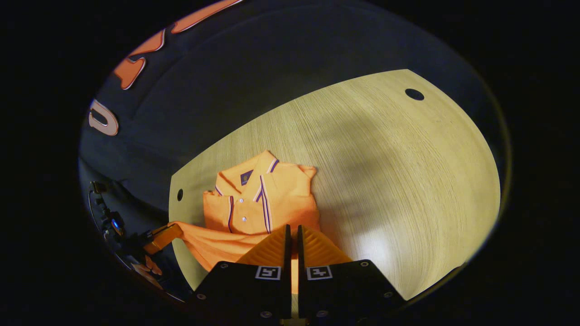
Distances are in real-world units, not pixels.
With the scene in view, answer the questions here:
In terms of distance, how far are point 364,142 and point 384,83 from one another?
0.757 ft

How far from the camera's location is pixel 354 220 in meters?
0.191

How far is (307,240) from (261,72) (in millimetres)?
344

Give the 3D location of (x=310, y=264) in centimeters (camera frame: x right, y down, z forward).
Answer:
(1.3, 7.5, 7.7)

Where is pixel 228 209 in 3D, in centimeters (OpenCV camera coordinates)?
(-14.4, 11.2, 30.1)

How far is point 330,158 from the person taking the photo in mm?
256

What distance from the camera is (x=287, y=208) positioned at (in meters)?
0.244

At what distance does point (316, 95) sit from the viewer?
1.109 ft

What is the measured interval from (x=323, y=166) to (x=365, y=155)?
7.9 centimetres

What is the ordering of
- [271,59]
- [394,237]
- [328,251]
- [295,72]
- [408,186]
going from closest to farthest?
1. [328,251]
2. [394,237]
3. [408,186]
4. [271,59]
5. [295,72]

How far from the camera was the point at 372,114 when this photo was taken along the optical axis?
0.251 m

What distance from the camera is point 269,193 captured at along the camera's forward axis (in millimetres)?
268

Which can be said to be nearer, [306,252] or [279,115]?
[306,252]

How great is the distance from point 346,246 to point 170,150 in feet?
1.990

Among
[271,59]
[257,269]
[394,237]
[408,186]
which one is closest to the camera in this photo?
[257,269]

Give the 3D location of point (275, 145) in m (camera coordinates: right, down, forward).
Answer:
(-0.036, -0.055, 0.329)

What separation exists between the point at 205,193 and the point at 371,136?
42.9 centimetres

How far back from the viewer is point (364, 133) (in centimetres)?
24.4

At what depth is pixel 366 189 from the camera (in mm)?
202

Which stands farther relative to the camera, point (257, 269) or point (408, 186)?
point (408, 186)

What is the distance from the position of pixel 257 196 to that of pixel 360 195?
0.191 meters

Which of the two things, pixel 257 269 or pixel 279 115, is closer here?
pixel 257 269

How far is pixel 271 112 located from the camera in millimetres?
382
